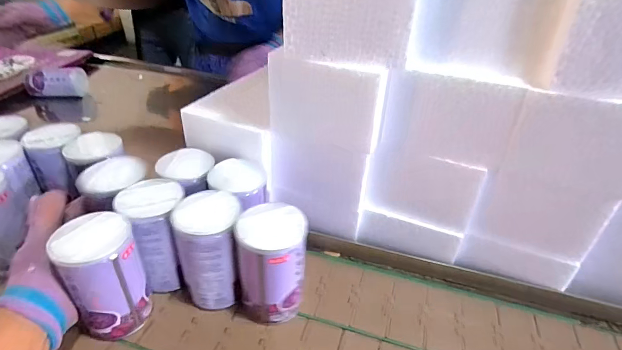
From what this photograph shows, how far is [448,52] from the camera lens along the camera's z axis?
329 mm

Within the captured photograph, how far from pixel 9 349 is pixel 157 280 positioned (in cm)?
13.2

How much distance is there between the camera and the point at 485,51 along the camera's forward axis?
1.056 feet

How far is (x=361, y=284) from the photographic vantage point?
1.422ft

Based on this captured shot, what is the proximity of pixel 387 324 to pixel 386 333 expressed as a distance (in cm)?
1.1

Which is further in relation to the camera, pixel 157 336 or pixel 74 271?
pixel 157 336

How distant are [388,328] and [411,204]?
0.441ft

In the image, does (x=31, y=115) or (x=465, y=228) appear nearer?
(x=465, y=228)

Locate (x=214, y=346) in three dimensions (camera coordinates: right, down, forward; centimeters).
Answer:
(-9.4, 16.7, 36.1)

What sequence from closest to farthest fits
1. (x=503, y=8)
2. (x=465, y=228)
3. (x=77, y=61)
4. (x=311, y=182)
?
1. (x=503, y=8)
2. (x=465, y=228)
3. (x=311, y=182)
4. (x=77, y=61)

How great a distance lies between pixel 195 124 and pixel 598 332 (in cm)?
49.8

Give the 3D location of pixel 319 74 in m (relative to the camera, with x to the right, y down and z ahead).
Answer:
(0.008, -0.095, 0.347)

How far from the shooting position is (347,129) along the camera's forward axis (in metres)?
0.373

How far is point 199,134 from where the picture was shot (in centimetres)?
45.2

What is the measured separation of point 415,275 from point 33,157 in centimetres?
48.6

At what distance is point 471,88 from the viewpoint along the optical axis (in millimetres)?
326

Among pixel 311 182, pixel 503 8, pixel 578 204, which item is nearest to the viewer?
pixel 503 8

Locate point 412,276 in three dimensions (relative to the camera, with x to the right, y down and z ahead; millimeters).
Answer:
(122, 122, 446)

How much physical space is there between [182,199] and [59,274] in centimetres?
11.9

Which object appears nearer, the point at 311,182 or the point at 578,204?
the point at 578,204

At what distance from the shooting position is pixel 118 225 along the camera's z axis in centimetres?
33.8

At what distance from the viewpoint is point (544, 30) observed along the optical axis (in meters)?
0.301

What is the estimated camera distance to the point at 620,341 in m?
0.381
